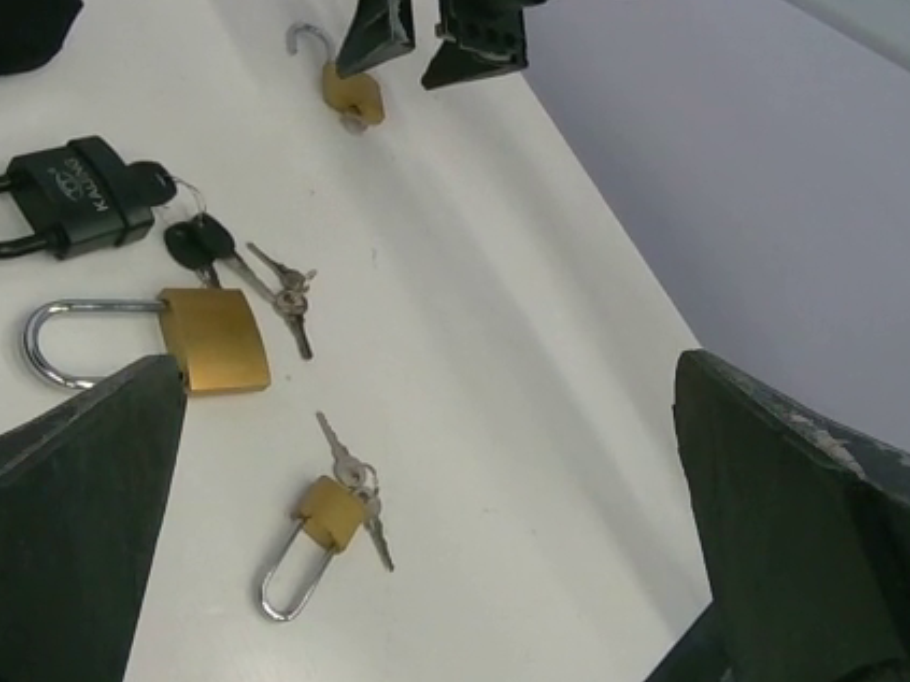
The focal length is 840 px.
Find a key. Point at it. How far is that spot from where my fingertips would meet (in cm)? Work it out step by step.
Where the fingertips would meet: pixel (426, 369), depth ≈ 14.9 cm
Key: pixel (183, 242), depth ≈ 44.8 cm
Ahead = object depth - fingertip depth = 44.8 - 14.9 = 29.9 cm
Right of the fingertips ≈ -13.4 cm
Down from the fingertips ≈ -2.9 cm
Straight-line distance = √(ahead² + right² + down²) = √(29.9² + (-13.4)² + (-2.9)²) = 32.9 cm
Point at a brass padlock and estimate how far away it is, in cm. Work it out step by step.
Position in the image: (328, 510)
Edges: (263, 607), (348, 489)
Apparent span = √((348 - 263)² + (607 - 489)²) = 145 px
Real span ≈ 6.9 cm
Depth = focal length · real span / apparent span = 840 · 6.9 / 145 = 40.0 cm
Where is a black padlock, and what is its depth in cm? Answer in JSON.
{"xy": [78, 196], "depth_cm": 39.2}
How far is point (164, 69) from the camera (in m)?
0.52
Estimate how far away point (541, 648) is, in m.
0.46
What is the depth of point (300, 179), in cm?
55.1
